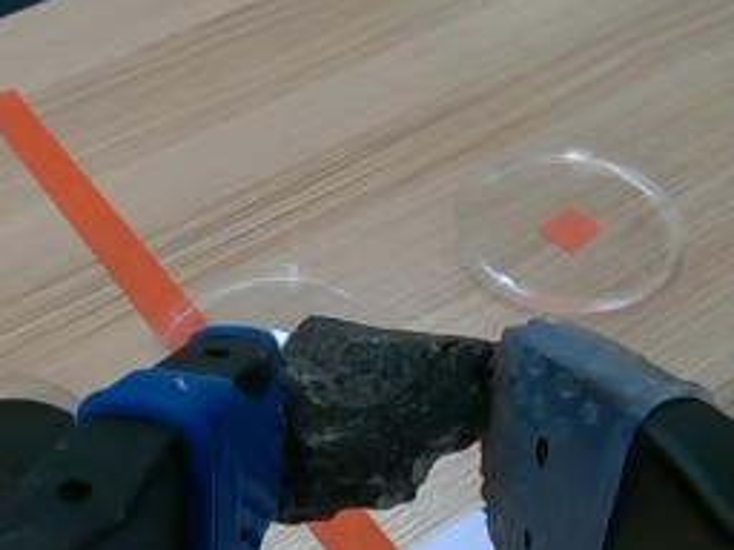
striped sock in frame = No.
dark mineral visible = Yes.
